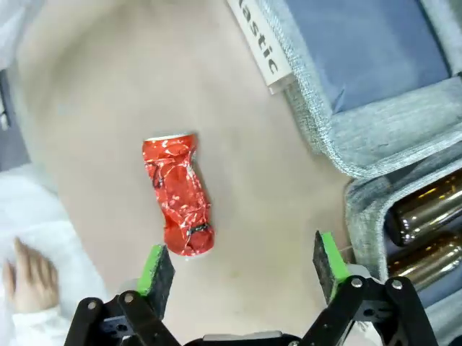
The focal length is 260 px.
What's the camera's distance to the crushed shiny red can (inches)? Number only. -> 9.4
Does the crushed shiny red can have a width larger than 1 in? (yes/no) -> Yes
